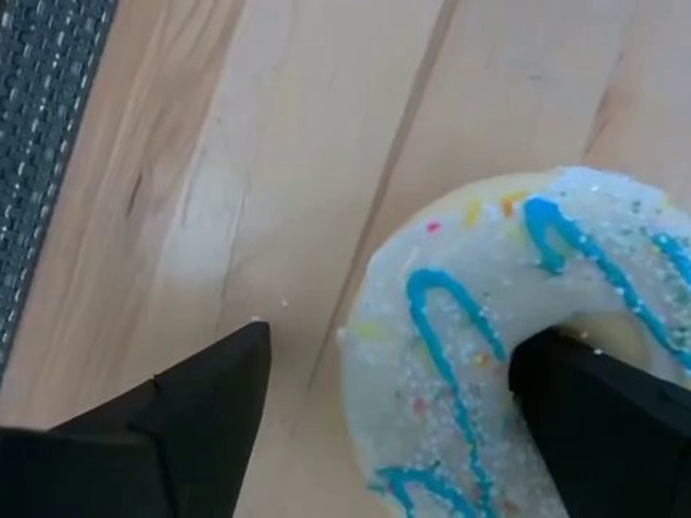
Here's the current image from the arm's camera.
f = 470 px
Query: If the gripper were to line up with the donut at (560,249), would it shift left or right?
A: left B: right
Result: B
